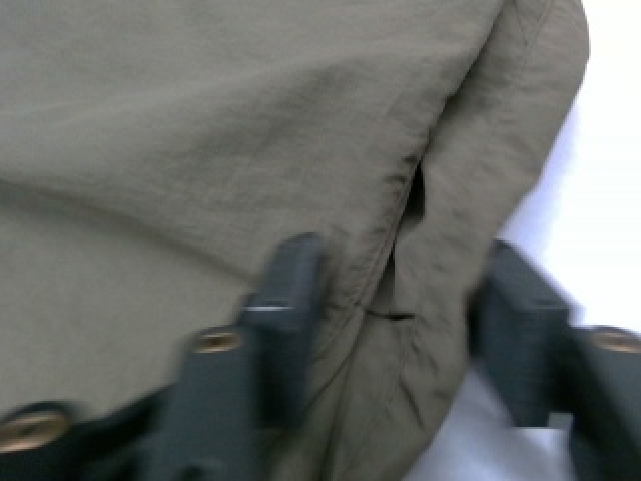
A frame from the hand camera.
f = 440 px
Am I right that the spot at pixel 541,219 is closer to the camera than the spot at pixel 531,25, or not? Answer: yes
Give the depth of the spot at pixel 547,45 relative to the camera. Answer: ~5.4 inches
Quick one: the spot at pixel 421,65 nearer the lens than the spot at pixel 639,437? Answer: no
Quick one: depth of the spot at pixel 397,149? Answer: ~4.9 inches
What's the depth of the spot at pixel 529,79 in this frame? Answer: ~5.1 inches
